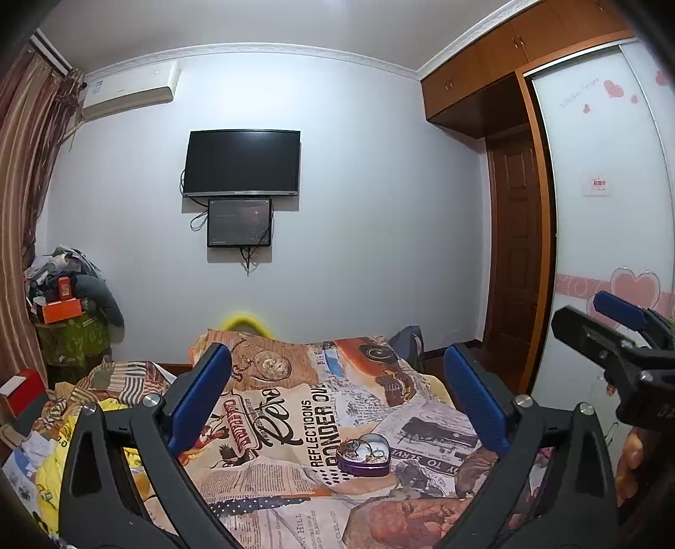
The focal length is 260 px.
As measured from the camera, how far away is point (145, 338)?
135.7 cm

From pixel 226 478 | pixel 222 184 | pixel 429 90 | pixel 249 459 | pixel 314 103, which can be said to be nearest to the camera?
pixel 226 478

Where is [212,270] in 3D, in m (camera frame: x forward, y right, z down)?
(1.481, -0.778, -0.014)

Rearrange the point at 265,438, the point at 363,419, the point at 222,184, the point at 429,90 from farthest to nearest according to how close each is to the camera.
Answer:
1. the point at 429,90
2. the point at 222,184
3. the point at 363,419
4. the point at 265,438

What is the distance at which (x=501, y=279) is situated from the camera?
77.17 inches

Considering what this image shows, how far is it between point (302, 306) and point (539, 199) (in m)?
1.963

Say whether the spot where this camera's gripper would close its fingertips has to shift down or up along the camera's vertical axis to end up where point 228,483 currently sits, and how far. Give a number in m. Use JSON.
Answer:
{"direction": "down", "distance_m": 0.296}

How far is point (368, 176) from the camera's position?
1.732 meters

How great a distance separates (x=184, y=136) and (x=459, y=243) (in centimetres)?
227.2

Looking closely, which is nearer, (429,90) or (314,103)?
(314,103)

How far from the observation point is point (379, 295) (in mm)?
1851

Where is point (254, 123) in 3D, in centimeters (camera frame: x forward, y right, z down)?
(145.1, -55.3, -98.3)

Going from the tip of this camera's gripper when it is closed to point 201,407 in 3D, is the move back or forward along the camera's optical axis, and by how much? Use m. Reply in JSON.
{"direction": "back", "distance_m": 0.052}

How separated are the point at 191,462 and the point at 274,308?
1286mm

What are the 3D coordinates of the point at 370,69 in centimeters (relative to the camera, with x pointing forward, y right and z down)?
(164.8, 26.7, -167.5)

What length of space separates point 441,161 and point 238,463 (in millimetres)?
2279

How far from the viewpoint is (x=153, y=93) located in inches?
43.63

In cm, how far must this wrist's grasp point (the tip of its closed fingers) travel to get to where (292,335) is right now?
162.5

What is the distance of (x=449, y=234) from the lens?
199.8 centimetres

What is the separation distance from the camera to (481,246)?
214.2 centimetres

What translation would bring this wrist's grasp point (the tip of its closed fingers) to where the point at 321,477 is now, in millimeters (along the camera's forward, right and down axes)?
(211, -29, 316)

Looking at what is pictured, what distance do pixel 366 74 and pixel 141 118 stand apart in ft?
5.733

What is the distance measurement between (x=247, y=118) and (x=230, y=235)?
2.639 feet

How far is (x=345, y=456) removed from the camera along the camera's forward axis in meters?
0.380

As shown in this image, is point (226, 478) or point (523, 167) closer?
point (226, 478)

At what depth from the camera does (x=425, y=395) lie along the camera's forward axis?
0.671m

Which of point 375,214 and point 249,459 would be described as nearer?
point 249,459
